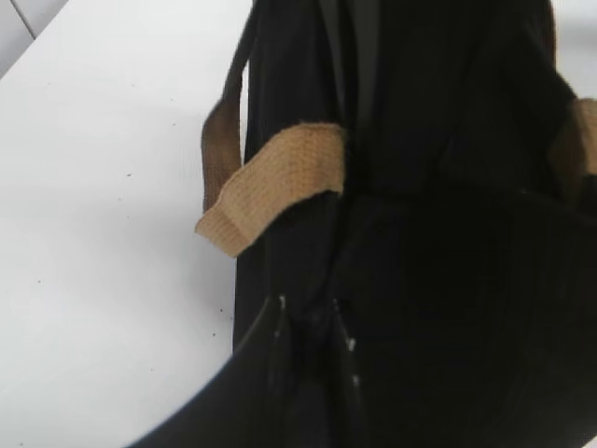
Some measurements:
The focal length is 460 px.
Which one is less deep in the scene, point (189, 300) or point (216, 76)? Reply in plain English. Answer: Point (189, 300) is closer.
is point (71, 162) behind point (63, 382) depth-wise
(yes/no) Answer: Yes.
Please estimate how far point (118, 324) lies from point (216, 76). Reply in plain English. Answer: Close to 23.5 cm.
At what distance from the camera does point (118, 324) appear? Reply in plain English. Answer: The depth is 30.4 cm.
What distance is there between point (127, 148) and point (63, 382)? Reply in plain English. Answer: 18.4 cm
